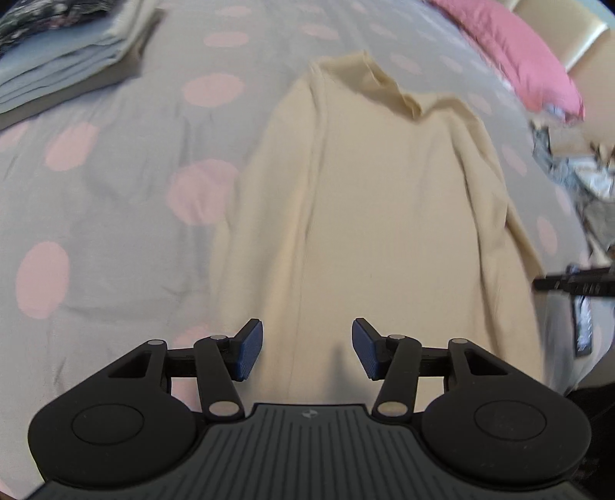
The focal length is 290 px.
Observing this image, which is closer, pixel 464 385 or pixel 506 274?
pixel 464 385

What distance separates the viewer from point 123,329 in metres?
0.175

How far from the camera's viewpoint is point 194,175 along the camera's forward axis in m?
0.231

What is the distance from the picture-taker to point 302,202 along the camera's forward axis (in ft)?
0.804

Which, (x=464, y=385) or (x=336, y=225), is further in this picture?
(x=336, y=225)

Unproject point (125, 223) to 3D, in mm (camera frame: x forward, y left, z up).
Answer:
(202, 152, 26)

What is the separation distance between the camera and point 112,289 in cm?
18.2

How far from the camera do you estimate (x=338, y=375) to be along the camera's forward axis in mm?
199

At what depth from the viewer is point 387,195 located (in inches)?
10.61

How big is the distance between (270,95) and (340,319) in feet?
0.838

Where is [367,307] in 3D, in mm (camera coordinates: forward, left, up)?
(223, -47, -42)

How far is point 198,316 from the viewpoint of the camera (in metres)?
0.194

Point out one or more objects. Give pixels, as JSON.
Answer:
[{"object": "pink pillow", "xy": [515, 50]}]

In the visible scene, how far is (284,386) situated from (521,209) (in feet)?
1.304

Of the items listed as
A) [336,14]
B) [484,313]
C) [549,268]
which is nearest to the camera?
[484,313]

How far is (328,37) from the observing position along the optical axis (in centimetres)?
39.1

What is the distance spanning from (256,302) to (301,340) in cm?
4.3

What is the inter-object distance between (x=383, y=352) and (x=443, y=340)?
0.163 metres
